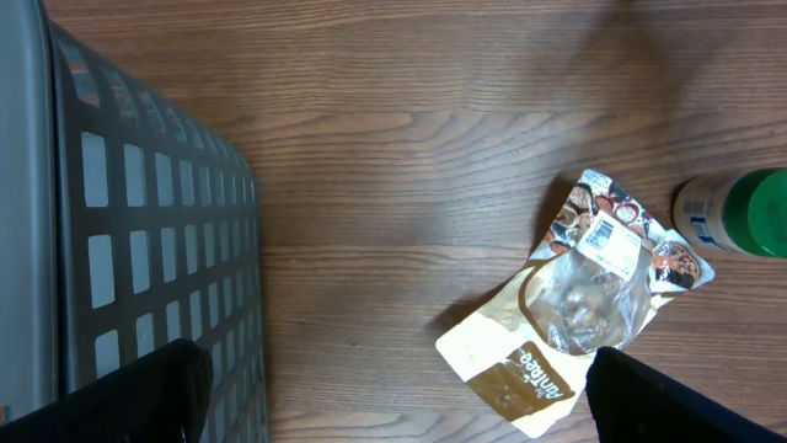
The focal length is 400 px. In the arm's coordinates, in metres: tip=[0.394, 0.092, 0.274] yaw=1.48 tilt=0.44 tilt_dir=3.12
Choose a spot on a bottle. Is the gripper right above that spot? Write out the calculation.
Bottle: pixel (731, 203)
Going straight down, the gripper lands at: (404, 253)
Gap right in the picture ≈ 0.242 m
Gap up in the picture ≈ 0.047 m
Picture right, in the arm's axes = (cos(yaw), sin(yaw)) = (cos(1.48), sin(1.48)) = (0.091, 0.996)
Picture up, in the arm's axes = (-sin(yaw), cos(yaw)) = (-0.996, 0.091)
Move = gap right × picture right + gap up × picture up = 0.242 × (0.091, 0.996) + 0.047 × (-0.996, 0.091) = (-0.025, 0.245) m
Target = tip + move = (0.394, 0.092) + (-0.025, 0.245) = (0.369, 0.337) m
Distance to move = √((-0.025)² + 0.245²) = 0.246 m
Lined up (within 0.02 m)? 0.246 ≥ 0.02, so no
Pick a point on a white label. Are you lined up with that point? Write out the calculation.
White label: pixel (610, 244)
Going straight down, the gripper lands at: (404, 253)
Gap right in the picture ≈ 0.165 m
Gap up in the picture ≈ 0.014 m
Picture right, in the arm's axes = (cos(yaw), sin(yaw)) = (cos(1.48), sin(1.48)) = (0.091, 0.996)
Picture up, in the arm's axes = (-sin(yaw), cos(yaw)) = (-0.996, 0.091)
Move = gap right × picture right + gap up × picture up = 0.165 × (0.091, 0.996) + 0.014 × (-0.996, 0.091) = (0.001, 0.166) m
Target = tip + move = (0.394, 0.092) + (0.001, 0.166) = (0.395, 0.258) m
Distance to move = √(0.001² + 0.166²) = 0.166 m
Lined up (within 0.02 m)? 0.166 ≥ 0.02, so no
